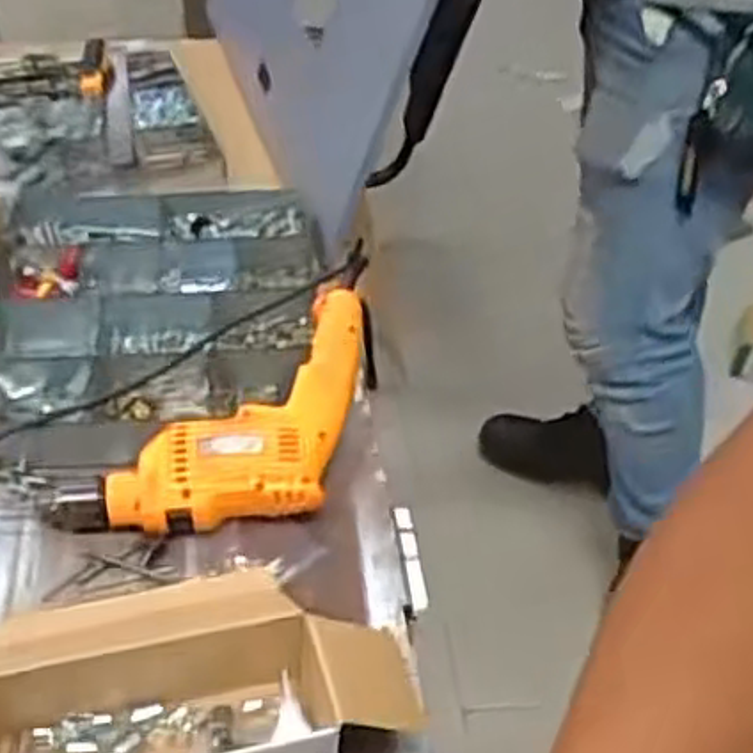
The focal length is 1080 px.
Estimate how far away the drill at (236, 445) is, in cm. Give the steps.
Edges: (52, 525), (356, 287)
Real size ≈ 31.2 cm
Size in the image = √((356 − 52)² + (525 − 287)²) = 386 px
Distance from the camera = focal length × real size ÷ size in the image = 1080 × 31.2 ÷ 386 = 87.3 cm
